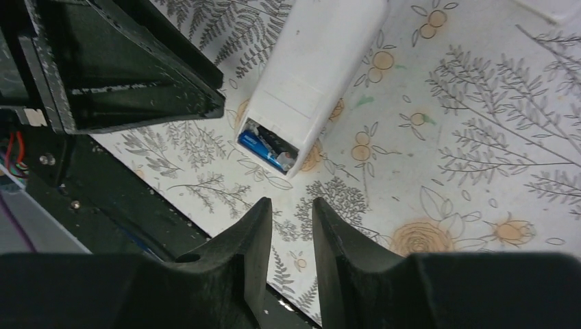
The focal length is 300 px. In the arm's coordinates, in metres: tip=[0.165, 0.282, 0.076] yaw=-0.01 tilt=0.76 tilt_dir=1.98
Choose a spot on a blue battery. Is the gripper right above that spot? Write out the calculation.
Blue battery: pixel (249, 140)
Spot straight below the gripper: (328, 174)
Error right in the picture ≈ -0.056 m
Error up in the picture ≈ 0.024 m
Picture right, in the arm's axes = (cos(yaw), sin(yaw)) = (cos(-0.01), sin(-0.01)) = (1.000, -0.010)
Picture up, in the arm's axes = (-sin(yaw), cos(yaw)) = (0.010, 1.000)
Move = error right × picture right + error up × picture up = -0.056 × (1.000, -0.010) + 0.024 × (0.010, 1.000) = (-0.056, 0.025) m
Target = tip + move = (0.165, 0.282) + (-0.056, 0.025) = (0.109, 0.307) m
Distance to move = √((-0.056)² + 0.025²) = 0.061 m
Lined up (within 0.02 m)? 0.061 ≥ 0.02, so no
